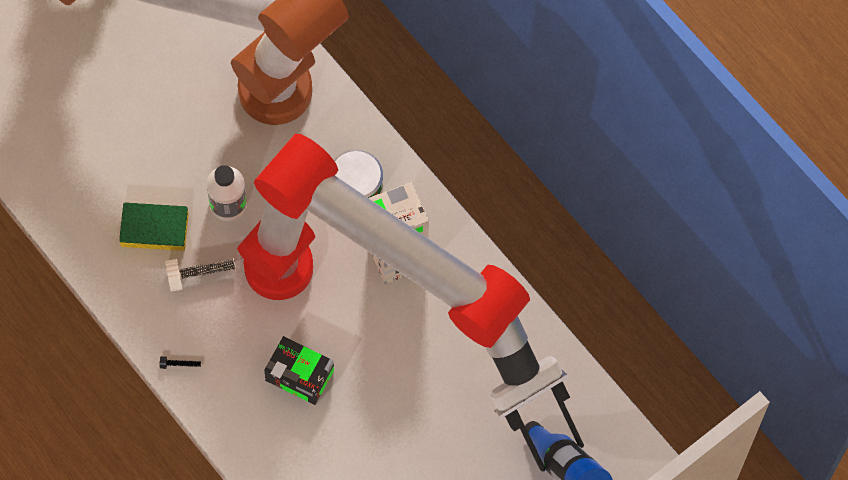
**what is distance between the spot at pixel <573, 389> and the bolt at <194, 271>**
About 61 centimeters, straight-line.

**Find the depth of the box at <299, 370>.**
Roughly 416 centimeters.

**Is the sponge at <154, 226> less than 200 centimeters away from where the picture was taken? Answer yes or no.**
No.

